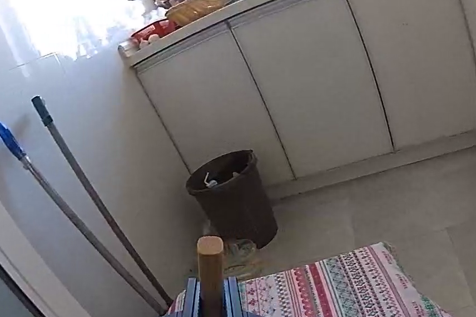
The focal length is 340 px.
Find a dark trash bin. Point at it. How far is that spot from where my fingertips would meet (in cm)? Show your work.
Where the fingertips would meet: at (215, 300), depth: about 12.9 cm
Dark trash bin: at (235, 206), depth: about 110.2 cm
Forward = object depth - fingertip depth = 110.2 - 12.9 = 97.3 cm
Right of the fingertips: about 7.1 cm
Down from the fingertips: about -3.6 cm
Straight-line distance = sqrt(forward^2 + right^2 + down^2) = sqrt(97.3^2 + 7.1^2 + (-3.6)^2) = 97.6 cm
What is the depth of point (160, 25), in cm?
117.7
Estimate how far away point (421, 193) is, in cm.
101.4
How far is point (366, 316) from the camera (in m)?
0.473
